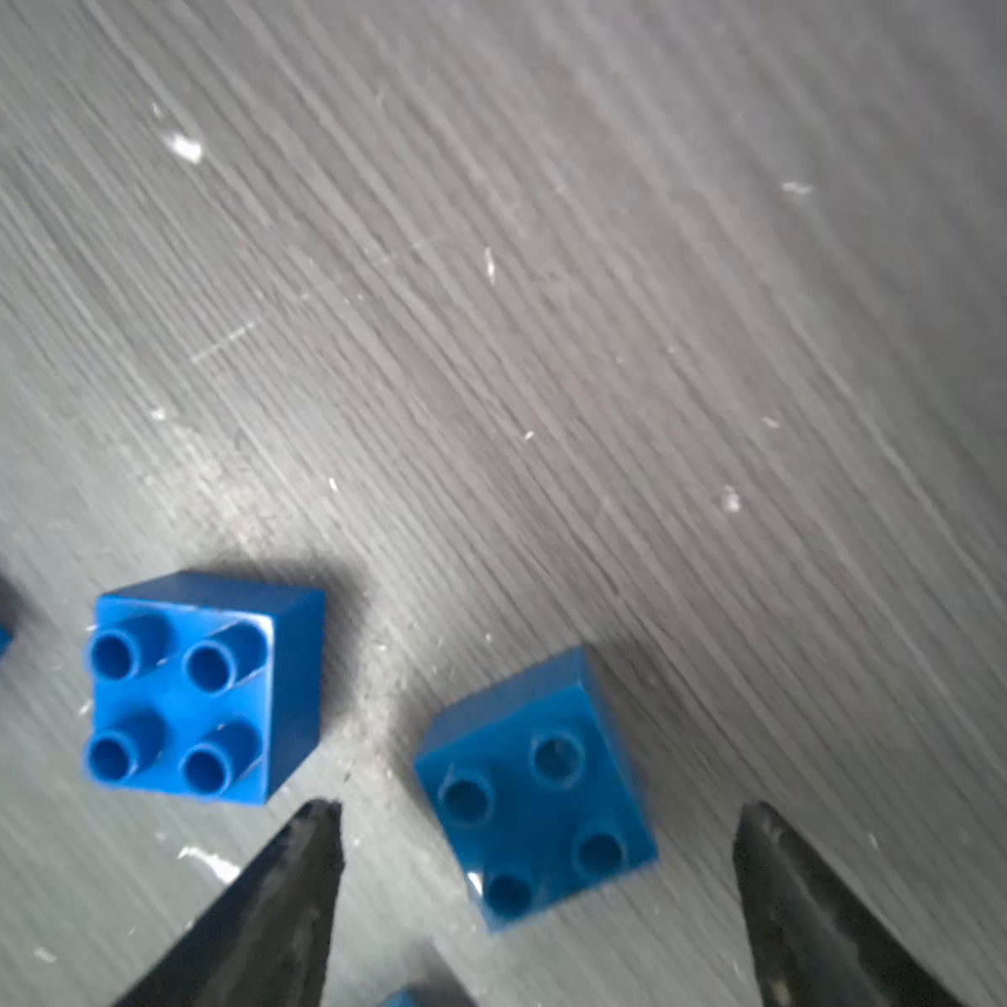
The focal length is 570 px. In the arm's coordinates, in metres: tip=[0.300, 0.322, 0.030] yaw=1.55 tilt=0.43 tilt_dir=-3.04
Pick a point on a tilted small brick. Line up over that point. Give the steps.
Tilted small brick: at (539, 786)
Where the gripper would land: (568, 828)
Gap right in the image ≈ -0.005 m
Gap up in the image ≈ 0.010 m
Image right, in the arm's axes = (cos(yaw), sin(yaw)) = (cos(1.55), sin(1.55)) = (0.021, 1.000)
Image up, in the arm's axes = (-sin(yaw), cos(yaw)) = (-1.000, 0.021)
Move = gap right * image right + gap up * image up = -0.005 * (0.021, 1.000) + 0.010 * (-1.000, 0.021) = (-0.010, -0.005) m
Goal = tip + move = (0.300, 0.322) + (-0.010, -0.005) = (0.290, 0.317) m
Distance to move = sqrt((-0.010)^2 + (-0.005)^2) = 0.011 m
Lined up to begin with (within 0.02 m)? 0.011 < 0.02, so yes
